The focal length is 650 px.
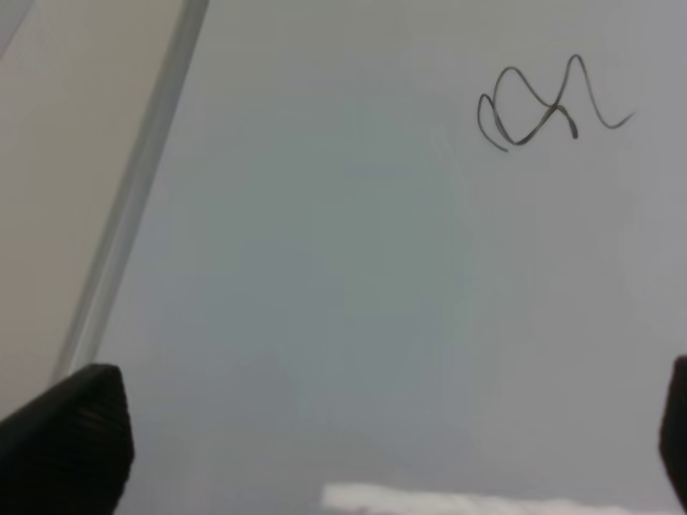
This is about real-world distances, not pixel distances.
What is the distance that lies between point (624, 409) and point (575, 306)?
0.06 m

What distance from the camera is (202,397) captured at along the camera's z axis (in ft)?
1.07

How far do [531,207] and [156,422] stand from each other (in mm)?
239

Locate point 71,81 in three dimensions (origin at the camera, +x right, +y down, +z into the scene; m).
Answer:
(-0.184, -0.120, 0.436)

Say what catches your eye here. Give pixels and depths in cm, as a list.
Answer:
- notes (549, 106): 42.4 cm

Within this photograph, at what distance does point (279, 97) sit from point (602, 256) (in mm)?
223

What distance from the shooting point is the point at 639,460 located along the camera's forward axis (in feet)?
1.02

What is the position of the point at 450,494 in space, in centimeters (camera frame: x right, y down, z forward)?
(4.7, 10.7, 30.3)

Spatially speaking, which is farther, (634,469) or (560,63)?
(560,63)

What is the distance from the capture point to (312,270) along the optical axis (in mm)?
363

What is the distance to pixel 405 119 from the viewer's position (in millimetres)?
418

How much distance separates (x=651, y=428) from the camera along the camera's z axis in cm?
31.9

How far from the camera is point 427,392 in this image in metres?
0.33

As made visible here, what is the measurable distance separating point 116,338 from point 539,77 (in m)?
0.31

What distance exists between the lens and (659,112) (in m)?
0.42

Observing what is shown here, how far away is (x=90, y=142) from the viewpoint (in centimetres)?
41.0

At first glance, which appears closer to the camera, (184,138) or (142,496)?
(142,496)
